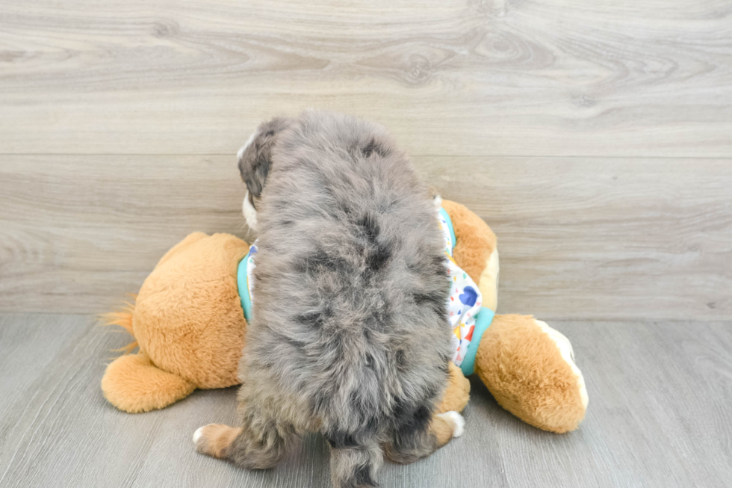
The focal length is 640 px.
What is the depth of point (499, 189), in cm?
65.0
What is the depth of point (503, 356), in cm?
55.7
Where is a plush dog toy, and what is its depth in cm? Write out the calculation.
Location: (221, 301)
Endpoints: (109, 320), (568, 342)
Size in pixels = sqrt((568 - 109)^2 + (342 - 320)^2) = 460 px
Physical size ≈ 41.0 cm
Distance from the camera = focal length * physical size / size in pixels = 640 * 41.0 / 460 = 57.0 cm
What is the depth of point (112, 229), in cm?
67.3
